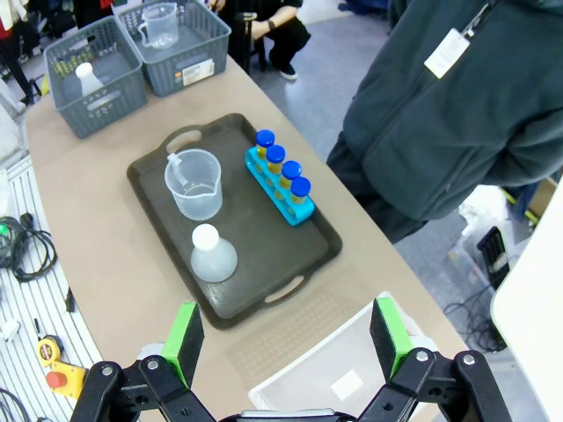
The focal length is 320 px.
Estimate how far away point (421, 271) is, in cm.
160.6
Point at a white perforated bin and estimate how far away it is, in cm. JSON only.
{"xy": [339, 375], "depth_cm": 52.0}
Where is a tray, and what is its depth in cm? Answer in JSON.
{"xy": [280, 255], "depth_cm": 59.6}
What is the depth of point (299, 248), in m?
0.605
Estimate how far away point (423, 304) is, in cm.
58.7
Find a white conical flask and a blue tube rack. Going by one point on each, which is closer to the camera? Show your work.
White conical flask: at (214, 255), depth ≈ 48.5 cm
Blue tube rack: at (296, 213), depth ≈ 57.7 cm
Comparison: 48.5 < 57.7
Closer: white conical flask
